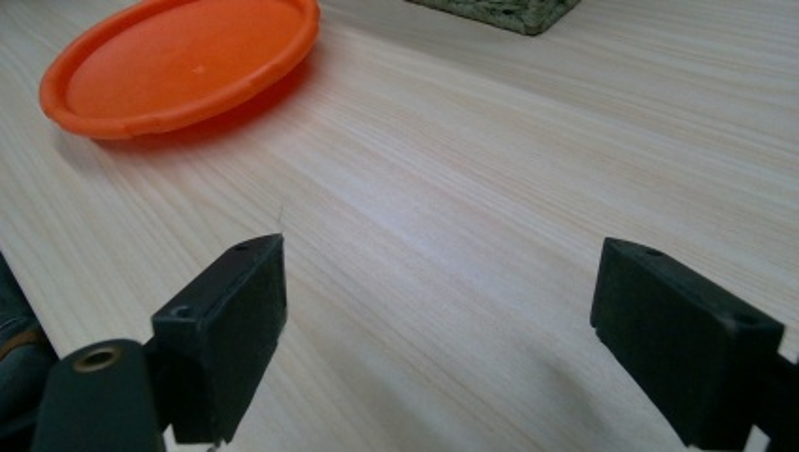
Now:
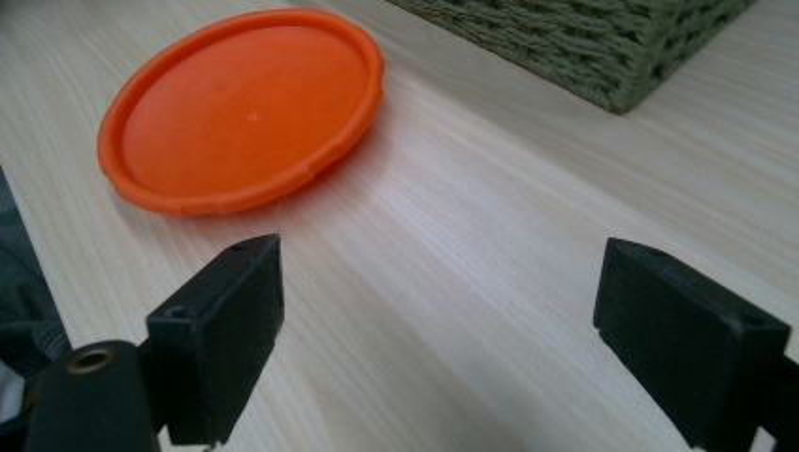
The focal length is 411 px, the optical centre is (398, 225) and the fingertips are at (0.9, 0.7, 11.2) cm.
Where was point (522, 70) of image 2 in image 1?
[447, 14]
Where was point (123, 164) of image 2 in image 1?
[66, 103]
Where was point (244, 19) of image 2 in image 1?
out of view
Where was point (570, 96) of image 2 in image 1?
[490, 28]
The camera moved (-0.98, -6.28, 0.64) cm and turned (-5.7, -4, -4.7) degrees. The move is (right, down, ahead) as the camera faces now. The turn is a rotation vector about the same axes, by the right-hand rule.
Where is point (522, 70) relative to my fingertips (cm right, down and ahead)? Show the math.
In image 1: (447, 14)
Lens distortion: small
With the camera's turn undone = (447, 14) rotated by (5.7, 4, 4.7) degrees = (500, -37)
Shift in y = -37 - 70 = -107 px
Pixels from centre = -37 - 225 = -262 px
Depth = (focal length * move down - pixels from centre * move ahead) / shift = (411 * (-6.28) - (-262) * 0.64) / (-107) = (-2581.08 - (-167.68)) / (-107) = -2413.4 / (-107) = 22.6 cm
Right of the camera = (x - centre x) * depth / focal length = (522 - 398) * 22.6 / 411 = 6.8 cm
Down from the camera = (y - centre y) * depth / focal length = (70 - 225) * 22.6 / 411 = -8.5 cm
From the fingertips = (right, down, depth) - fingertips = (6.8, -8.5, 22.6) - (0.9, 0.7, 11.2) = (5.9, -9.2, 11.4) cm
Between the fingers? no
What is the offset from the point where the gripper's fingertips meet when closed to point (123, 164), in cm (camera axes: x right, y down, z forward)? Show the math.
In image 1: (66, 103)
Lens distortion: small
With the camera's turn undone = (66, 103) rotated by (5.7, 4, 4.7) degrees = (112, 39)
Shift in y = 39 - 164 = -125 px
Pixels from centre = 39 - 225 = -186 px
Depth = (focal length * move down - pixels from centre * move ahead) / shift = (411 * (-6.28) - (-186) * 0.64) / (-125) = (-2581.08 - (-119.04)) / (-125) = -2462.04 / (-125) = 19.7 cm
Right of the camera = (x - centre x) * depth / focal length = (123 - 398) * 19.7 / 411 = -13.2 cm
Down from the camera = (y - centre y) * depth / focal length = (164 - 225) * 19.7 / 411 = -2.9 cm
From the fingertips = (right, down, depth) - fingertips = (-13.2, -2.9, 19.7) - (0.9, 0.7, 11.2) = (-14.1, -3.6, 8.5) cm
Between the fingers? no
